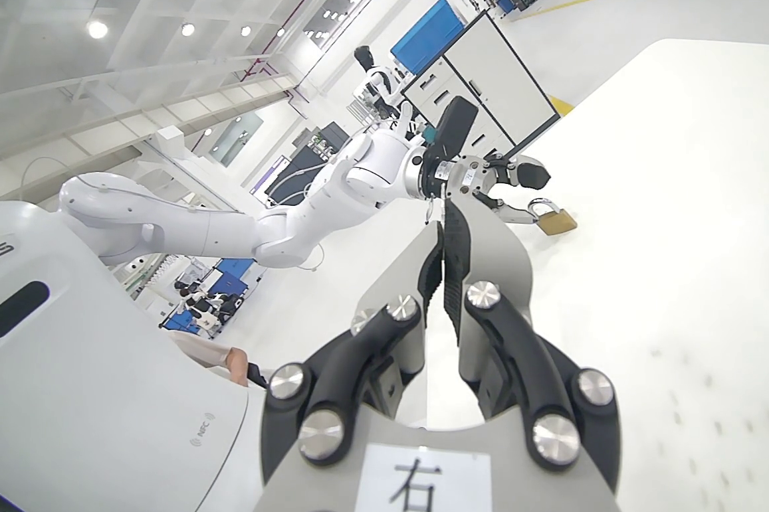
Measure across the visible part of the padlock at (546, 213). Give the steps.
True size ≈ 5.9 cm
Edges: (533, 200), (565, 232)
Size in pixels = √((565 - 533)² + (232 - 200)²) = 45 px
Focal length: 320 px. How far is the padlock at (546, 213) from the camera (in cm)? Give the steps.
Depth = focal length × true size / size in pixels = 320 × 5.9 / 45 = 42.0 cm
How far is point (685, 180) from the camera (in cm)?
32.2
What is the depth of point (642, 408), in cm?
22.4
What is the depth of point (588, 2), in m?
3.46
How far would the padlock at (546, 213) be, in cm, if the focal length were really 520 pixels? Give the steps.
Depth = focal length × true size / size in pixels = 520 × 5.9 / 45 = 68.2 cm
